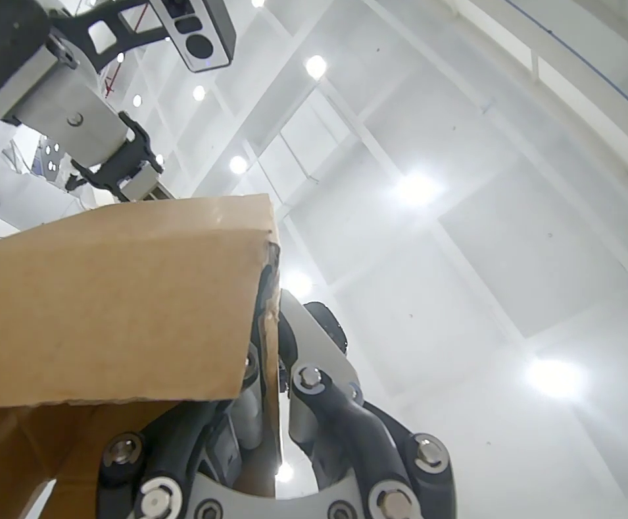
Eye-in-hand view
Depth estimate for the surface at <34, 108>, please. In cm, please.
14 cm
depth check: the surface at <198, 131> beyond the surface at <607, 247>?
Yes
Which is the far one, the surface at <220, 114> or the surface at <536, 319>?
The surface at <220, 114>
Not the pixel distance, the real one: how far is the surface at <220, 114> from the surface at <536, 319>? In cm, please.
635 cm
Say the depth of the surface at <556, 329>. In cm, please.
430 cm
